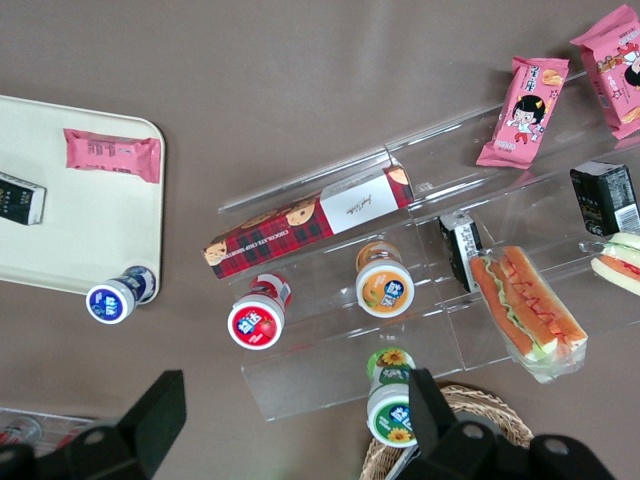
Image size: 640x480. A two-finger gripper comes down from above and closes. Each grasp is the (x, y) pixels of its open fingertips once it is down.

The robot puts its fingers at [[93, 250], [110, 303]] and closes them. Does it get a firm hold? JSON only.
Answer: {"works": false, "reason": "finger_hits_object"}

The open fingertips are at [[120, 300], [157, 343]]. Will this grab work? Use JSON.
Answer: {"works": false, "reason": "finger_hits_object"}

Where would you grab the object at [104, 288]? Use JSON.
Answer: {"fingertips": [[103, 272], [140, 315]]}

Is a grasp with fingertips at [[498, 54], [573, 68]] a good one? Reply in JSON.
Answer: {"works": false, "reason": "off_balance"}

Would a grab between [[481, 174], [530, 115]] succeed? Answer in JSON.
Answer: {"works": false, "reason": "finger_hits_object"}

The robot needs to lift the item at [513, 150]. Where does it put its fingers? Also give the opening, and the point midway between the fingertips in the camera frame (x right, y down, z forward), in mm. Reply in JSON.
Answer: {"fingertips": [[482, 105], [552, 123]], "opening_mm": 83, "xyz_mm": [221, -145, 438]}

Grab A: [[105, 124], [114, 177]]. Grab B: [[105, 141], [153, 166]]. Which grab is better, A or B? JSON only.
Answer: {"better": "A", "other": "too_narrow"}

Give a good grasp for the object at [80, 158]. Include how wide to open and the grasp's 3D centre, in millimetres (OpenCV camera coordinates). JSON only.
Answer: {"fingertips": [[115, 127], [126, 177]], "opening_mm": 67, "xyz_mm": [-272, -117, 511]}

